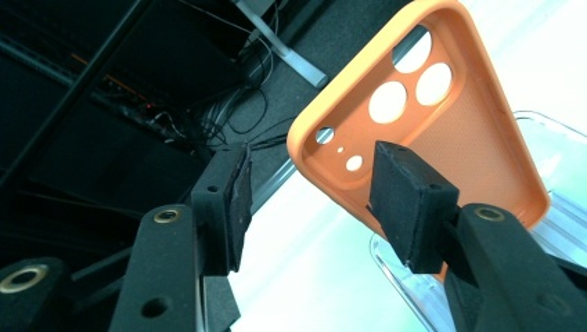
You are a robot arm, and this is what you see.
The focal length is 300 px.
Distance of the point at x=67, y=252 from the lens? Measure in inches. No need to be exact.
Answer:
approximately 36 inches
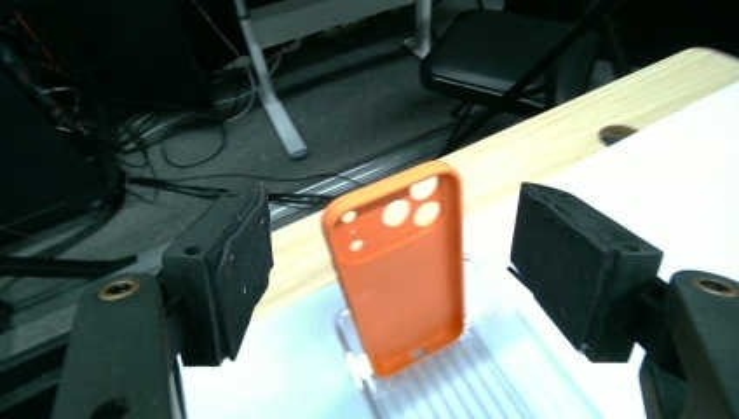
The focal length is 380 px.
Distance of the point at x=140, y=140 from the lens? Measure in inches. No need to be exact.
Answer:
approximately 60 inches
